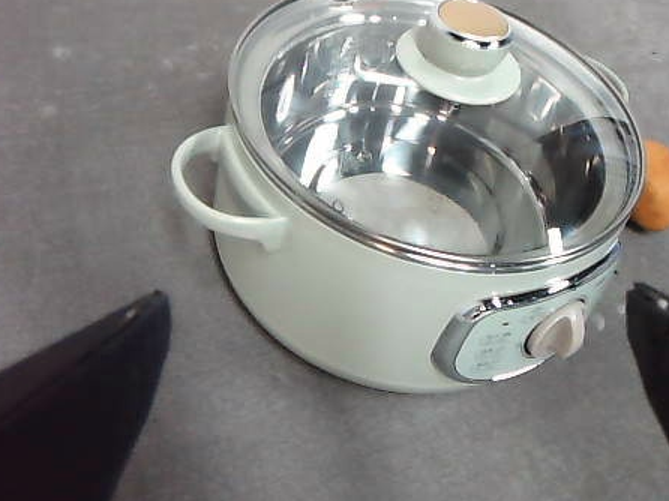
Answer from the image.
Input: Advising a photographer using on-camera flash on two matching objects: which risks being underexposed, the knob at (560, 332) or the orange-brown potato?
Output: the orange-brown potato
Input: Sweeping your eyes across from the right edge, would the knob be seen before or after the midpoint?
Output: before
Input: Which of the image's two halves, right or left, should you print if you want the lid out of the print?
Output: left
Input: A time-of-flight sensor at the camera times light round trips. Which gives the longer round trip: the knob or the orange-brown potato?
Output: the orange-brown potato
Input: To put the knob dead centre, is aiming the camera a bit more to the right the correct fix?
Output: yes
